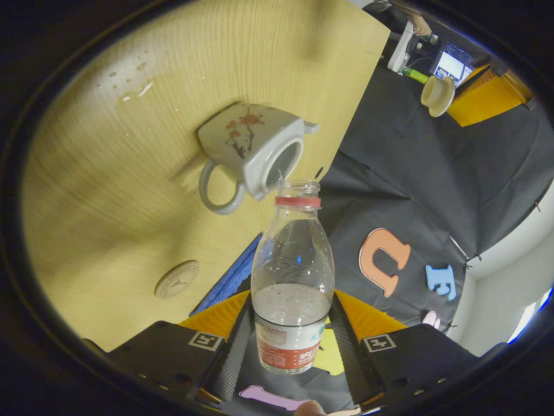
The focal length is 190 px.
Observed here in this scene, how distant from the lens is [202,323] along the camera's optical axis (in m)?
0.08

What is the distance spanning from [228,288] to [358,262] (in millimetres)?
528

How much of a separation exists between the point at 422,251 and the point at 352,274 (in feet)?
1.18

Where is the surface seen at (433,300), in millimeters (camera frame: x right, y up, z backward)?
(700, -454, -533)

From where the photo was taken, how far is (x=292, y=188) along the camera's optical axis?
115 mm

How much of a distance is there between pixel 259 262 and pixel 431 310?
3.080ft

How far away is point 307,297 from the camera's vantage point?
99 millimetres

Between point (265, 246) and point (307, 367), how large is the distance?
0.13m

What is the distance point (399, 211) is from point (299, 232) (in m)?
0.80

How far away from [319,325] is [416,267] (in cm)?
79.1

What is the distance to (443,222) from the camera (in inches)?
26.79

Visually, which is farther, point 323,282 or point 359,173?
point 359,173

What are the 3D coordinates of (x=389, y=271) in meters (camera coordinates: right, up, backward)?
(0.460, -0.288, -0.640)

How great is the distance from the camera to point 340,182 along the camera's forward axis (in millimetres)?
805

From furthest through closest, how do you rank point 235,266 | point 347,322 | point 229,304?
point 235,266 → point 229,304 → point 347,322

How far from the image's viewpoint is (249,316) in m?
0.11

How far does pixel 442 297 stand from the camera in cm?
52.7

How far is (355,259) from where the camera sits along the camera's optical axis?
0.70m

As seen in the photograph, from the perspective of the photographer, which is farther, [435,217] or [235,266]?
[435,217]

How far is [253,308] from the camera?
0.11 metres

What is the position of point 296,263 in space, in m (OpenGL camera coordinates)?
(0.011, -0.035, -0.104)

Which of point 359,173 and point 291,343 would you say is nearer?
point 291,343

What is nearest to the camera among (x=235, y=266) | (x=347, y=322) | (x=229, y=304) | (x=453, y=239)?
(x=347, y=322)
